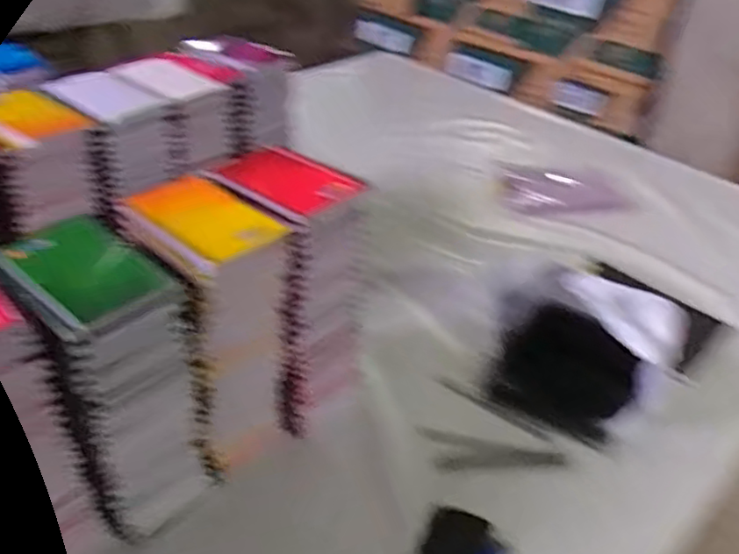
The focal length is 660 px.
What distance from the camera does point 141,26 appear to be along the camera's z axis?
172.6 cm

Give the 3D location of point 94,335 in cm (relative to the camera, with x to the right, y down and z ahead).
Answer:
(-18.5, 3.9, 44.6)

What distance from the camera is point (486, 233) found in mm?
1052

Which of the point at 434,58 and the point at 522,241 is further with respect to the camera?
the point at 434,58

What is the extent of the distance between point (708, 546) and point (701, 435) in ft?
3.006

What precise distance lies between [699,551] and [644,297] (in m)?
0.976

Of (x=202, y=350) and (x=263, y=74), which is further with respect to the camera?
(x=263, y=74)

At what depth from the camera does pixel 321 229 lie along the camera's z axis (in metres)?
0.587

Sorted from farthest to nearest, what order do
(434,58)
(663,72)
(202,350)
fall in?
(434,58) → (663,72) → (202,350)

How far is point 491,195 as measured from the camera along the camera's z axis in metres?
1.078

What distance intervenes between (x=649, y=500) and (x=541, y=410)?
0.467 feet

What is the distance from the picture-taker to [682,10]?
5.495 feet

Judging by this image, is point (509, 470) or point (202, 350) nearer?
point (202, 350)

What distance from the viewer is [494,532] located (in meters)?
0.636

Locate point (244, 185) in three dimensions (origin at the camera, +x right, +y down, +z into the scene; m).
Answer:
(-0.110, -0.081, 0.582)

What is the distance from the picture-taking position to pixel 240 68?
0.776m

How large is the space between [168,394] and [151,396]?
18 millimetres

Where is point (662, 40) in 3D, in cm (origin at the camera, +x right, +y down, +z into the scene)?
(75.6, -61.1, 171.3)

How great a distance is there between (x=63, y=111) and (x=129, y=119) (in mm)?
69

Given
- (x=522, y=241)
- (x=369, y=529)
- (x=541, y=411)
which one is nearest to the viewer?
(x=369, y=529)

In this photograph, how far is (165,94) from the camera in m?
0.713

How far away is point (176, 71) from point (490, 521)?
0.576 meters

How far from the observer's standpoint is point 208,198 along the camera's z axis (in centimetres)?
56.8
